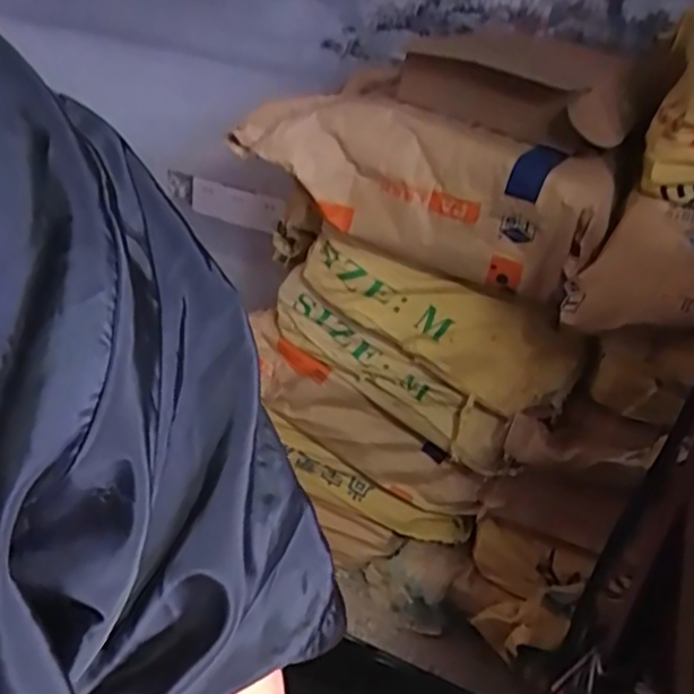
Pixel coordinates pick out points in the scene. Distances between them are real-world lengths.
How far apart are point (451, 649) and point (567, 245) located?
75.3 cm

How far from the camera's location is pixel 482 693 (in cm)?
121.4

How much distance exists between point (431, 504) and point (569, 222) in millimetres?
602

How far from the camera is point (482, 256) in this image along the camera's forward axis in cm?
96.4

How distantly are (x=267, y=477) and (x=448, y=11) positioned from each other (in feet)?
4.618

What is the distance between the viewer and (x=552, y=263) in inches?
36.72

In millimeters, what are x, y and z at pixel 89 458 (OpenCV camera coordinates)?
(-69, 30, 191)

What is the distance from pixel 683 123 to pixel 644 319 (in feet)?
1.006

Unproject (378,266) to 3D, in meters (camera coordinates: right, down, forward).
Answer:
(0.047, -0.123, 1.088)

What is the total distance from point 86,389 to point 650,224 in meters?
0.922

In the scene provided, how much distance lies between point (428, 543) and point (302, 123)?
30.56 inches

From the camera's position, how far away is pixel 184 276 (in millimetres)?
259

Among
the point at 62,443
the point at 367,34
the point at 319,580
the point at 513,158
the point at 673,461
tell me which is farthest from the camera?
the point at 367,34

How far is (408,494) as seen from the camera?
4.230ft

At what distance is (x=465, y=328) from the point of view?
107.8 cm

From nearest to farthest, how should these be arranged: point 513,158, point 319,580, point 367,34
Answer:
point 319,580 < point 513,158 < point 367,34

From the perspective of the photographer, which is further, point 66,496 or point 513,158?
point 513,158

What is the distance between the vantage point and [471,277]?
101.3 cm

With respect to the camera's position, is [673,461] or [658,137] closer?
[673,461]

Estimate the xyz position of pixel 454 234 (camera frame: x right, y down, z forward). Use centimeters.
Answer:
(14.8, -15.4, 97.9)

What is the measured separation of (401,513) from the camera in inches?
51.82

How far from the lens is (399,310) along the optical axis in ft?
3.596

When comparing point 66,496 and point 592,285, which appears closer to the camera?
point 66,496
